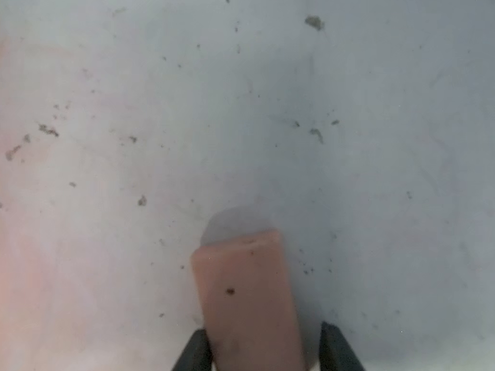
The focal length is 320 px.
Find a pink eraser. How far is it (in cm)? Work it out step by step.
Location: (239, 267)
Opposite edges: (206, 333), (296, 314)
Size in pixels = √((296 − 206)² + (333 − 314)²) = 92 px
True size ≈ 2.5 cm
Distance from the camera = focal length × true size ÷ size in pixels = 320 × 2.5 ÷ 92 = 8.7 cm
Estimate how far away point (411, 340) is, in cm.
9.8
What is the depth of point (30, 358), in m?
0.10
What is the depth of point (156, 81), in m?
0.09
